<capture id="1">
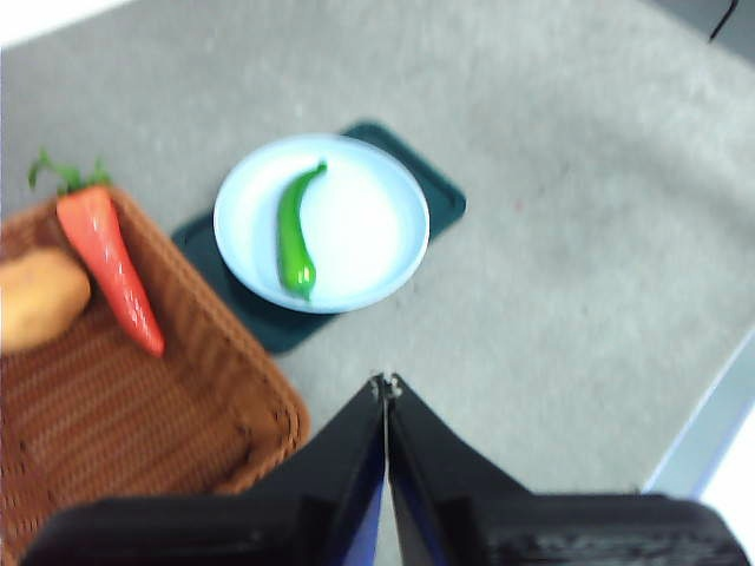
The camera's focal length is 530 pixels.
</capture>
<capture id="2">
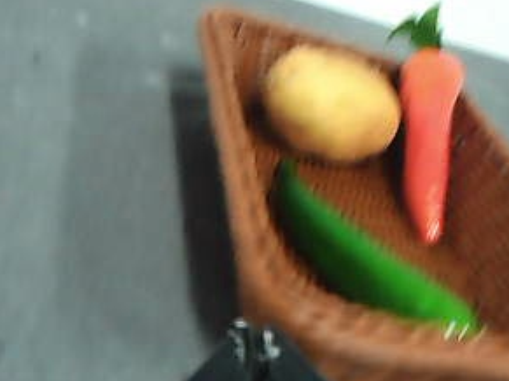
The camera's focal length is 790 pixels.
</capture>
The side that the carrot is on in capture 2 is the right.
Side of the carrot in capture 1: left.
